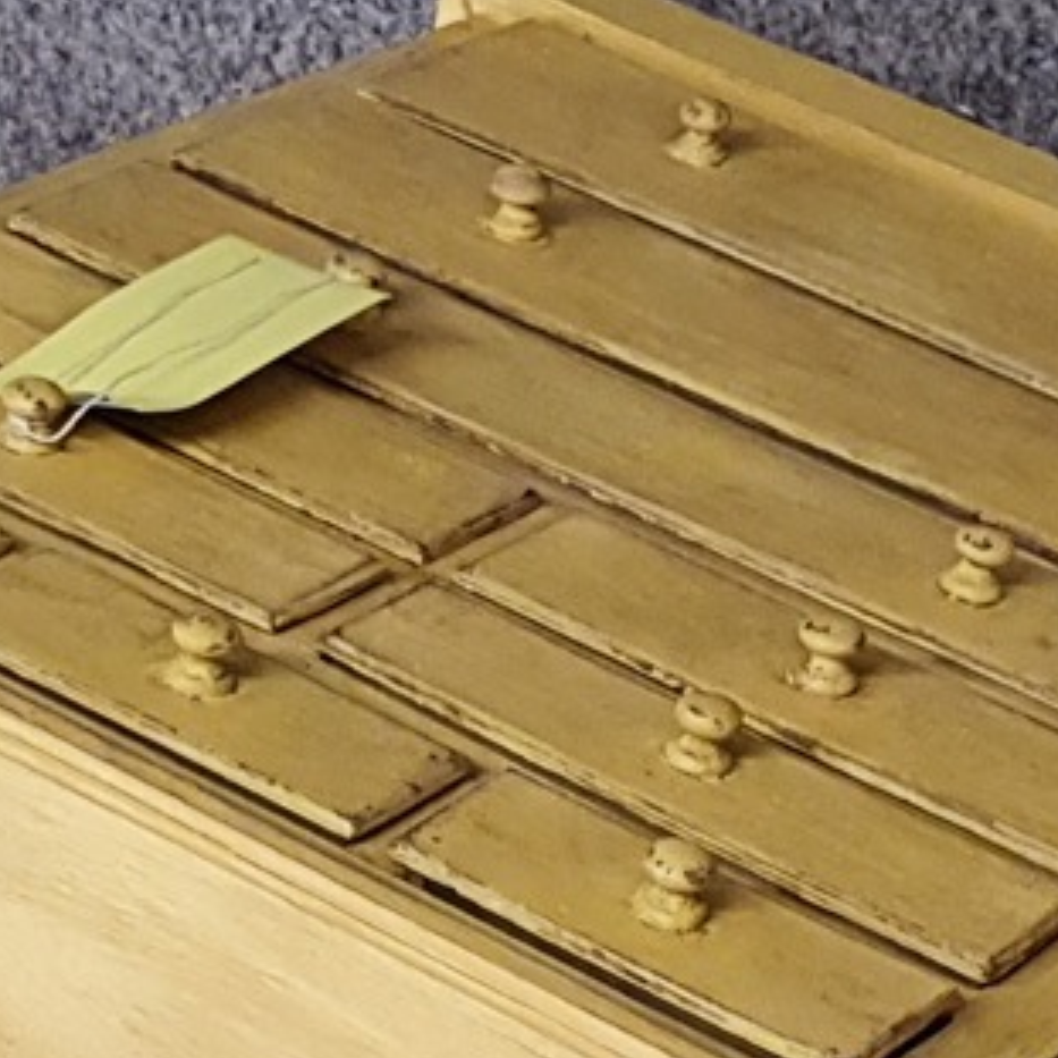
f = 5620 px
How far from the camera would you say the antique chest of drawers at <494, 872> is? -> Approximately 1.67 m.
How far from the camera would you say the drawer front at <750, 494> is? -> Approximately 1.86 m.
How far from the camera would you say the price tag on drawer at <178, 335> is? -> Approximately 1.86 m.
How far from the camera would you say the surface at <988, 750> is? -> Approximately 1.75 m.
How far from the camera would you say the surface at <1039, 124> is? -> Approximately 2.16 m.
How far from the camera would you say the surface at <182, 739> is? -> Approximately 1.71 m.
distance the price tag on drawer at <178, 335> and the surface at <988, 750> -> Approximately 0.31 m.
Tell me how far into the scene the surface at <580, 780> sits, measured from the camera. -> Approximately 1.72 m.
